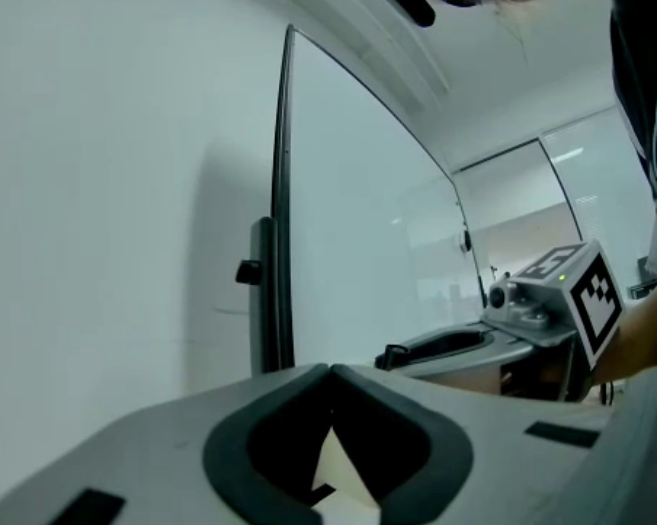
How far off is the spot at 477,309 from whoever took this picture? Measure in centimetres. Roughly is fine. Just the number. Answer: 84
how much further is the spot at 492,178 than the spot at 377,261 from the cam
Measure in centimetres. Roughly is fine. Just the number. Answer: 163
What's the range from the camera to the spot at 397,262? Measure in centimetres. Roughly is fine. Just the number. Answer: 42
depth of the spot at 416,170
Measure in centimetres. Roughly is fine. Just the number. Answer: 65
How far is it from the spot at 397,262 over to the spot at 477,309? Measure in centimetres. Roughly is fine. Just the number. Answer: 69
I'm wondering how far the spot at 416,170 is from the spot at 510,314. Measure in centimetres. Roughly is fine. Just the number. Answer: 64
